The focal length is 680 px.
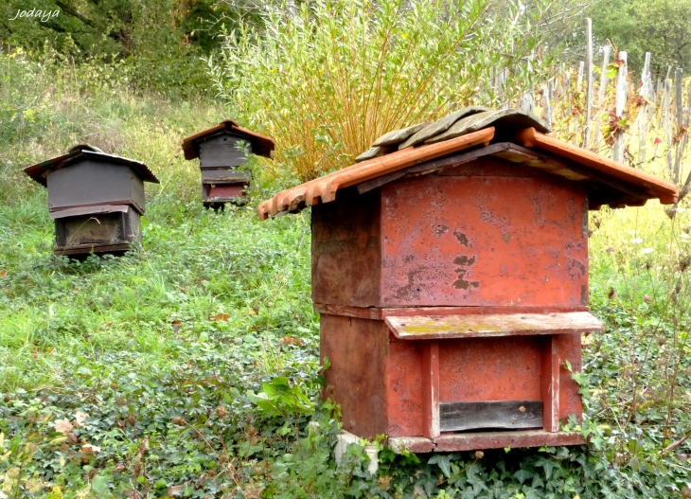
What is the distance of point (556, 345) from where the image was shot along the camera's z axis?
3268 millimetres

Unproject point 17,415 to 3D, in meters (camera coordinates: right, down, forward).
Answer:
(-2.01, 1.02, 4.20)

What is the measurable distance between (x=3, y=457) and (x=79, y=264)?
5.70 m

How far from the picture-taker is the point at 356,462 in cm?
320

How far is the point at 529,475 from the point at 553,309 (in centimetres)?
82

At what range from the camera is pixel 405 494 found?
3.20m

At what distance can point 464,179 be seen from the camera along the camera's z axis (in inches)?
131

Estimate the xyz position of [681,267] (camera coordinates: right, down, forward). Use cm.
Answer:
(188, 10, 383)

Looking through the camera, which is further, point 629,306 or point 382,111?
point 382,111

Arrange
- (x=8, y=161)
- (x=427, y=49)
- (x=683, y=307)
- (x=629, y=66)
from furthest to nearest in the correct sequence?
(x=629, y=66) → (x=8, y=161) → (x=427, y=49) → (x=683, y=307)

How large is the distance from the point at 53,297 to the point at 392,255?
4899mm

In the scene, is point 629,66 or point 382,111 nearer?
point 382,111

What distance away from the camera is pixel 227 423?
13.3 ft

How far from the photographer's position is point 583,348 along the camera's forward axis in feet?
17.4

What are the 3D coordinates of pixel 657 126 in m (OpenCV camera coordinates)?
(5.28, -2.08, 11.58)

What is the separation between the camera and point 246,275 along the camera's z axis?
7.01 metres

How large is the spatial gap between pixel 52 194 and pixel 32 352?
3.17 m

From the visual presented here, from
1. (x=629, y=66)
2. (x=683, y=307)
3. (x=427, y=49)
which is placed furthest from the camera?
(x=629, y=66)

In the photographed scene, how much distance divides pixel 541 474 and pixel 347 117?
18.7 ft

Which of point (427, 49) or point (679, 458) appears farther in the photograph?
point (427, 49)

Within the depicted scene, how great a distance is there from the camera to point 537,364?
11.0 ft

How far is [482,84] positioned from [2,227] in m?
6.99

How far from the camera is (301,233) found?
323 inches
